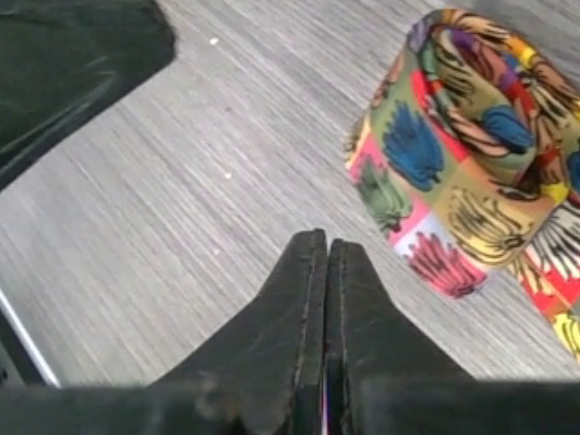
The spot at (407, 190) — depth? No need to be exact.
0.17 meters, roughly.
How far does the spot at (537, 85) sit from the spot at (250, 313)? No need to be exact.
Looks like 0.10 meters.
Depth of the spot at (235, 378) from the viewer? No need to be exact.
I'd say 0.08 meters.
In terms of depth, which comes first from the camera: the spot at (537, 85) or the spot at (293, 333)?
It's the spot at (293, 333).
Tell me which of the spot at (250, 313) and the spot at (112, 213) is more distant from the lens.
The spot at (112, 213).
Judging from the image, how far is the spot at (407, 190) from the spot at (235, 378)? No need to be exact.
Around 0.10 meters.
